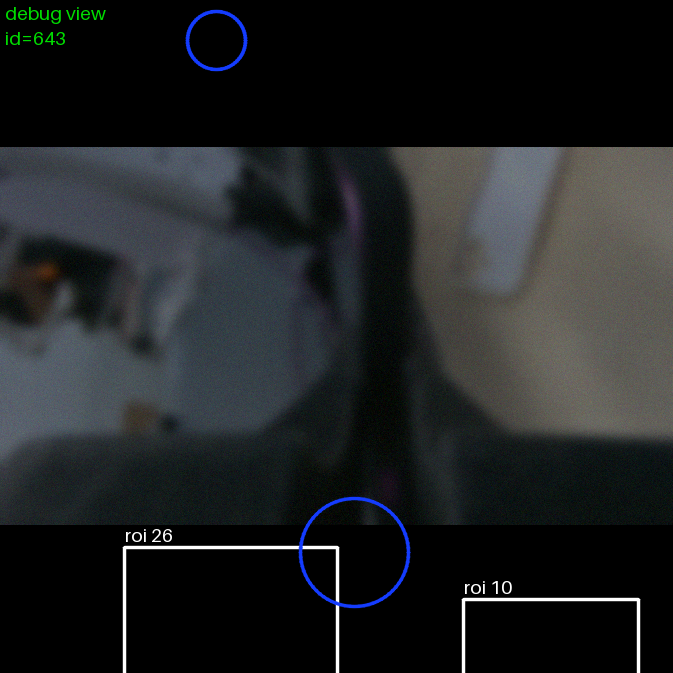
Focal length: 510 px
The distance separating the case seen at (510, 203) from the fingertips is 0.290 m.
